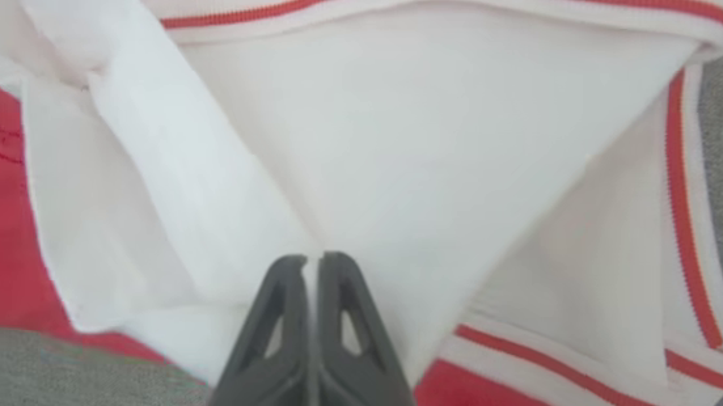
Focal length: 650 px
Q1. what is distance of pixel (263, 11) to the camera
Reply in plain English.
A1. About 16.9 cm.

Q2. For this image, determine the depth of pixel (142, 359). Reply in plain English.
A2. The depth is 19.4 cm.

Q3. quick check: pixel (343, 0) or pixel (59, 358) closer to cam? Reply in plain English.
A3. Pixel (343, 0) is nearer.

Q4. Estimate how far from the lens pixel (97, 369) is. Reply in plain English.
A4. It's 19.6 cm away.

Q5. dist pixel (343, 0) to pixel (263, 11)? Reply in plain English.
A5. Straight line: 2.2 cm.

